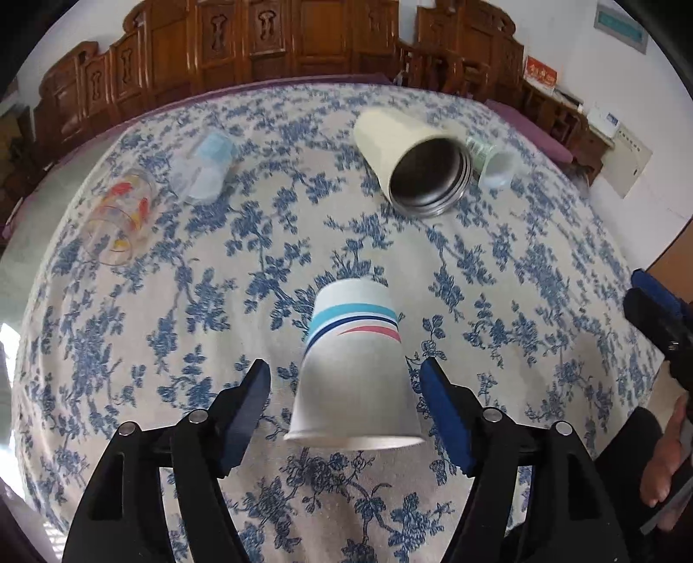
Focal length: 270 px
### Does the surface at (320, 196) lie farther from the camera than the surface at (301, 345)?
yes

### How far apart are the surface at (366, 153) and the surface at (181, 464) in real space, point to point, in mm? Answer in a sentence.
The actual distance between the surface at (366, 153) and the surface at (181, 464) is close to 295 millimeters.

### What's the straight distance from the surface at (320, 196) over to the surface at (234, 451), in mm? Answer in a sentence.
Measured in 3D, the distance from the surface at (320, 196) to the surface at (234, 451) is 246 millimeters.

### How do the surface at (234, 451) and the surface at (366, 153) compare, which is closer to the camera? Answer in a sentence.
In the depth comparison of the surface at (234, 451) and the surface at (366, 153), the closer one is the surface at (234, 451).

